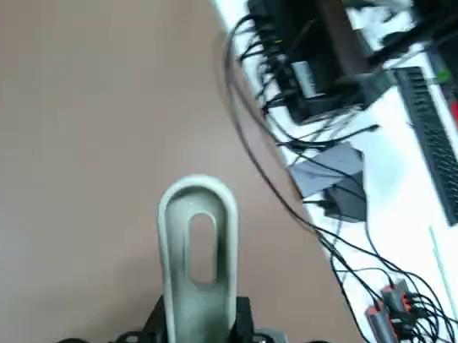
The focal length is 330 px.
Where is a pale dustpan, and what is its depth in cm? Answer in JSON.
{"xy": [201, 312], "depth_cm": 13.8}
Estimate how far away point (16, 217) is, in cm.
37.4
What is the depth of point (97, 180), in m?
0.429
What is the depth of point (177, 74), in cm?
52.6
